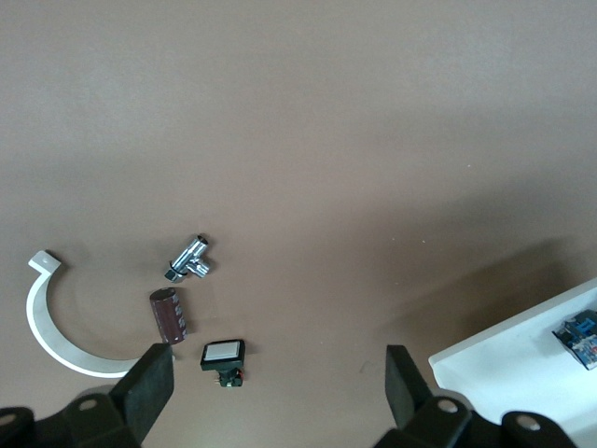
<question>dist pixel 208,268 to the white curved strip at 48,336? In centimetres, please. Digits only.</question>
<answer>21.6</answer>
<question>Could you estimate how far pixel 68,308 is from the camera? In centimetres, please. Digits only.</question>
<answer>43.2</answer>
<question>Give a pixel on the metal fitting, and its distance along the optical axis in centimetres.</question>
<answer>191,259, 39.7 cm</answer>
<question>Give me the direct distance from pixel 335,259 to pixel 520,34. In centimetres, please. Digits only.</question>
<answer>29.2</answer>
